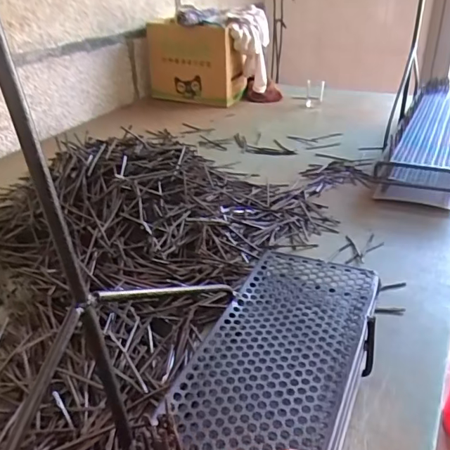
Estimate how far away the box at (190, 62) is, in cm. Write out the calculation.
Opposite edges: (148, 62), (243, 62)
Real size ~ 31.0 cm
Size in pixels = 243 - 148 = 95 px
Focal length ~ 470 px
Distance from the camera = focal length * real size / size in pixels = 470 * 31.0 / 95 = 153.4 cm
